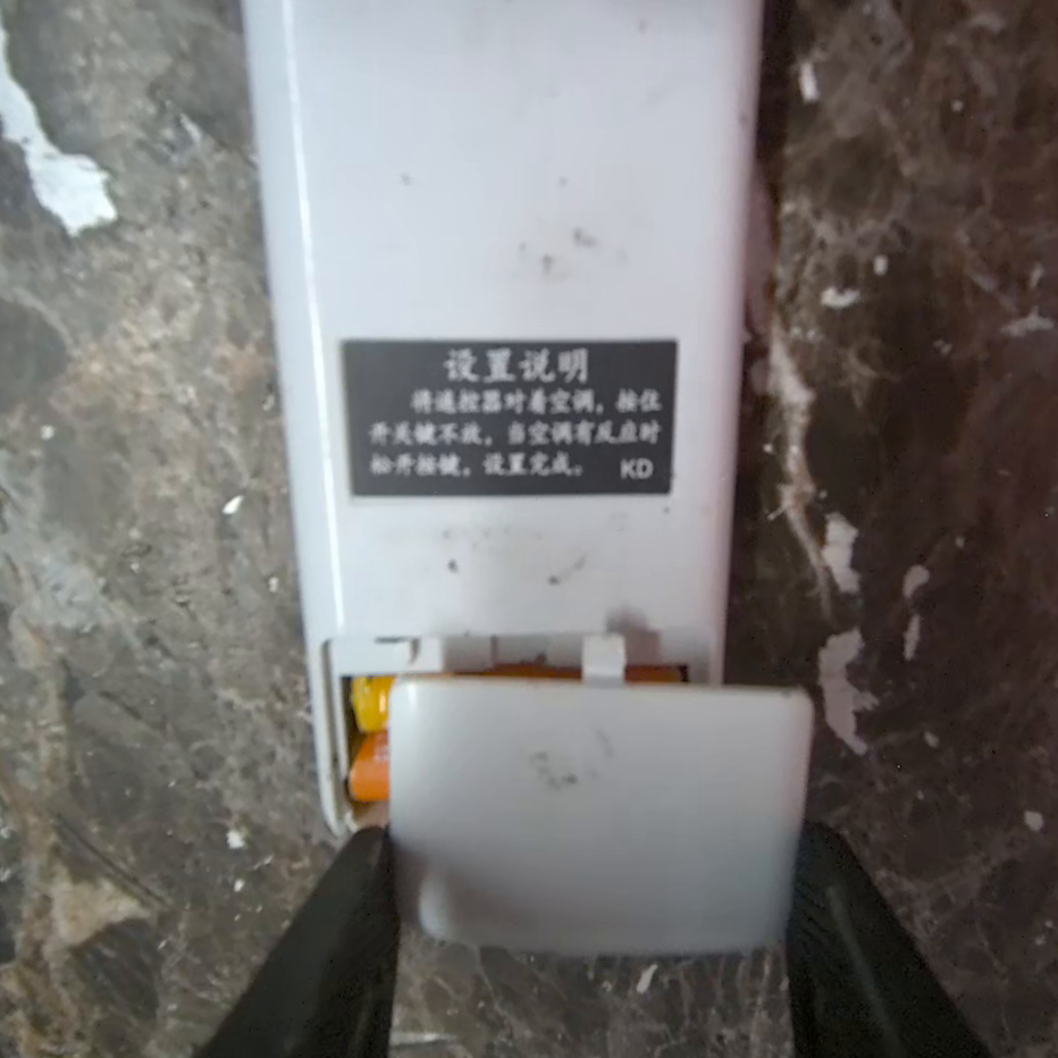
Width of the battery lid please. Give it in centimetres.
Answer: Around 3.2 centimeters, I'd say.
The battery lid, length end to end, in centimetres?
Answer: I'd guess 4.8 centimeters.
